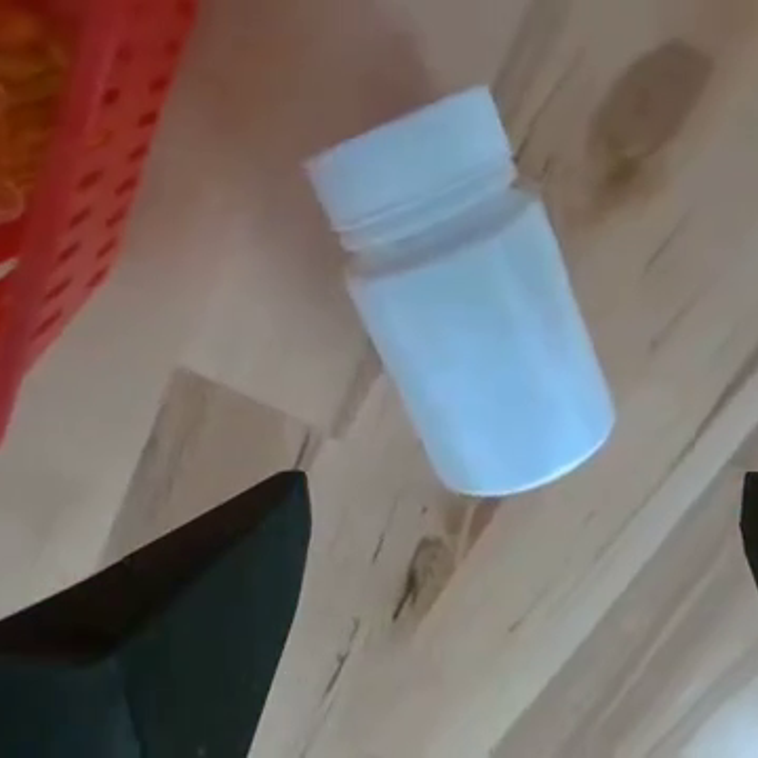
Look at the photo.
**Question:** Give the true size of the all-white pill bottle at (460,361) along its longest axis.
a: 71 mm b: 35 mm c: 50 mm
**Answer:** a

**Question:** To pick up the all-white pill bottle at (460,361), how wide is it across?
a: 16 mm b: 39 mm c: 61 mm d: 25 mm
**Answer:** b

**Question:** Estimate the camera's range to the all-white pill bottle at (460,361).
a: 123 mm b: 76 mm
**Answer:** a

